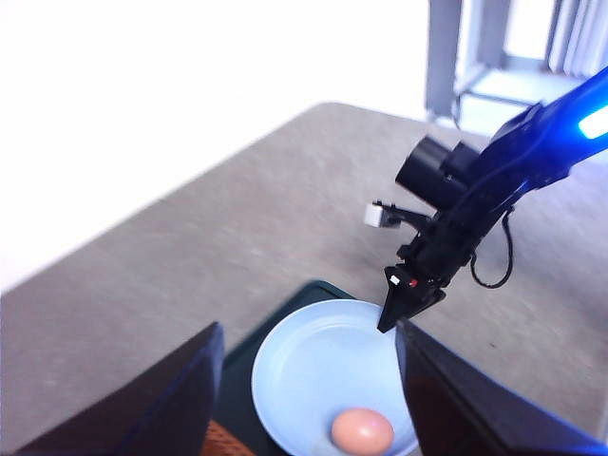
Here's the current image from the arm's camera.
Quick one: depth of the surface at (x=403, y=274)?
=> 49.6 cm
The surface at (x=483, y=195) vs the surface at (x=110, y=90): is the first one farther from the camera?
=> no
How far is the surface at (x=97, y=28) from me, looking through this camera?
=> 67.6 cm
